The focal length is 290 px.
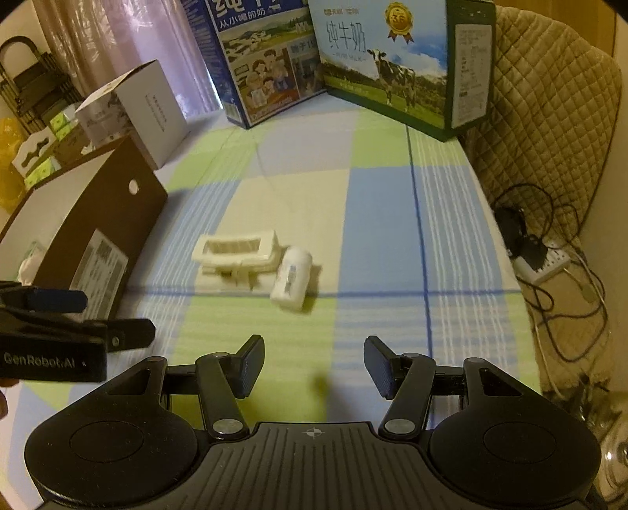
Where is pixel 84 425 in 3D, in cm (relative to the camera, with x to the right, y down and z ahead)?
(-5.3, 3.5, 4.5)

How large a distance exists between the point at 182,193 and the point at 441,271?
0.358 metres

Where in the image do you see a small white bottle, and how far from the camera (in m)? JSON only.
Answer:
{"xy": [292, 277], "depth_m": 0.239}

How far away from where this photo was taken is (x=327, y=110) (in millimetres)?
451

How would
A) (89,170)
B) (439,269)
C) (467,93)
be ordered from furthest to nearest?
(89,170)
(467,93)
(439,269)

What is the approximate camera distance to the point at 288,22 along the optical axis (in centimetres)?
36.1

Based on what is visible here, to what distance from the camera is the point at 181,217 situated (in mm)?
358

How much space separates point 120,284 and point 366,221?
293 mm

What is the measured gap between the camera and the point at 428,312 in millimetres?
225

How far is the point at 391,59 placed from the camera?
31.4 centimetres

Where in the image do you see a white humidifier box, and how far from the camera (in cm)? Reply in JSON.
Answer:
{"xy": [136, 110], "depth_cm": 37.1}

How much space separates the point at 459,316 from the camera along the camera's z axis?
21.7cm

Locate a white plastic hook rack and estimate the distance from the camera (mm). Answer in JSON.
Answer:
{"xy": [237, 252], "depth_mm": 273}

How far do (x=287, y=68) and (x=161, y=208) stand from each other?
319mm

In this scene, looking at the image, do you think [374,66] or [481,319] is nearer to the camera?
[481,319]

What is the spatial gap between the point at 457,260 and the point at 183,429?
0.253 metres

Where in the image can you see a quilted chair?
(550, 117)

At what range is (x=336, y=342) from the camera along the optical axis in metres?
0.227

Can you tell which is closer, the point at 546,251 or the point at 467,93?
the point at 467,93

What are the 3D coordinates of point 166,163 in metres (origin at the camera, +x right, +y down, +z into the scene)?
(-0.270, -0.198, 0.465)

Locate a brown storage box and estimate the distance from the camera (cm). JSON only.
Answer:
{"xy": [98, 220], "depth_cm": 26.1}

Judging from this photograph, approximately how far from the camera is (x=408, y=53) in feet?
0.936
